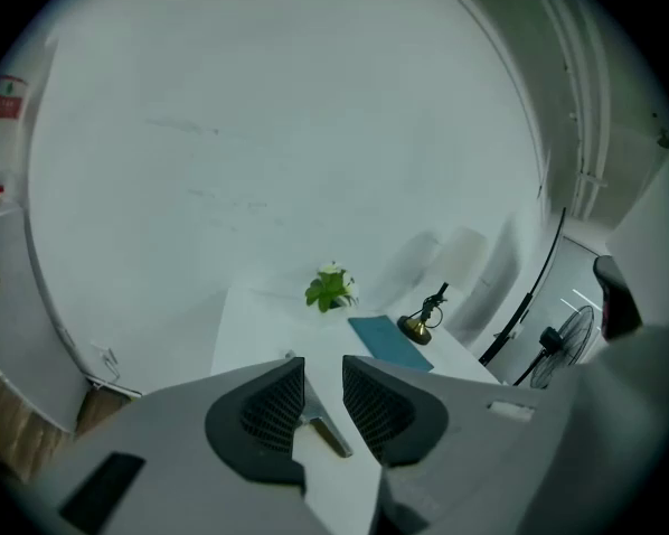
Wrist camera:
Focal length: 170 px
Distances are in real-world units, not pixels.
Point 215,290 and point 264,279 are 120 mm apart.
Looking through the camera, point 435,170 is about 422 mm away.
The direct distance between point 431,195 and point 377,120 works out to 266 mm.
